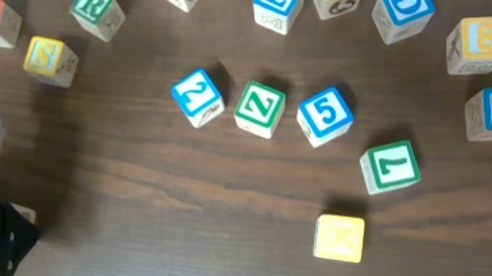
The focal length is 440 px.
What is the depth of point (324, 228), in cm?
30.9
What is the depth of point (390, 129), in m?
0.337
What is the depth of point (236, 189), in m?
0.353
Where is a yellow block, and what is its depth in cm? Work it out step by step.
Location: (340, 230)
Endpoints: (316, 235), (363, 241)
Size in the image = sqrt((363 - 316)**2 + (241 - 235)**2) = 47 px
Physical size ~ 3.2 cm
Distance from the camera = focal length * physical size / size in the image = 440 * 3.2 / 47 = 30.0 cm
